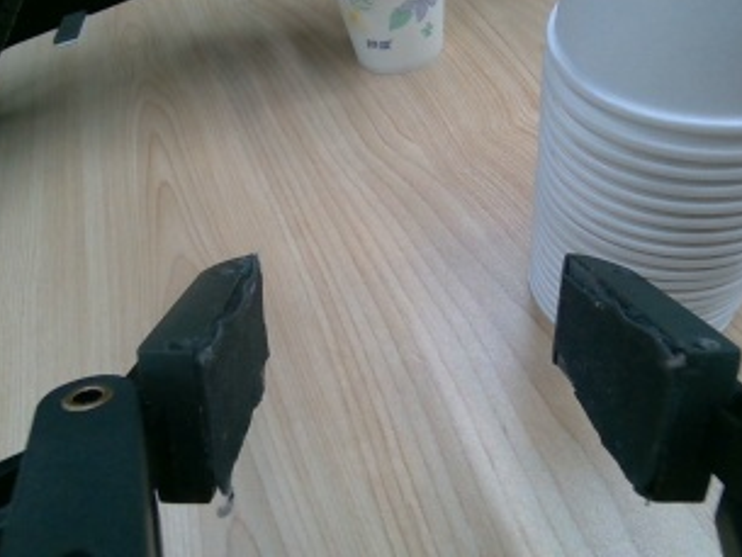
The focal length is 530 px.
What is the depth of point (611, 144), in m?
0.12
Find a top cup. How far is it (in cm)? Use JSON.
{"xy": [716, 52], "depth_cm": 9.7}
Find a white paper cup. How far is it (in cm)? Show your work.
Pixel: (392, 15)
Edges: (346, 23), (441, 23)
Span in pixels = 441 - 346 = 95 px
True span ~ 5.3 cm
Depth = focal length * true span / span in pixels = 530 * 5.3 / 95 = 29.6 cm
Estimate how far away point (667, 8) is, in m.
0.10
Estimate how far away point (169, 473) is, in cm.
6.9
